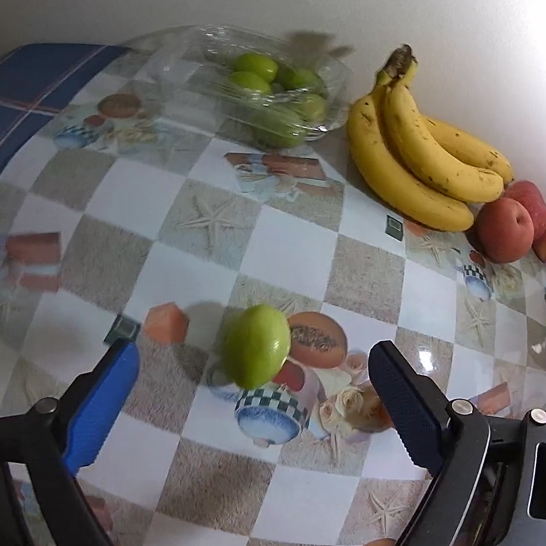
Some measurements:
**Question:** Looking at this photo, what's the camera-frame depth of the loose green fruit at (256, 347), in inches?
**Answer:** 6.8 inches

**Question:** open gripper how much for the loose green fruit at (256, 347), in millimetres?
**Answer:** 39 millimetres

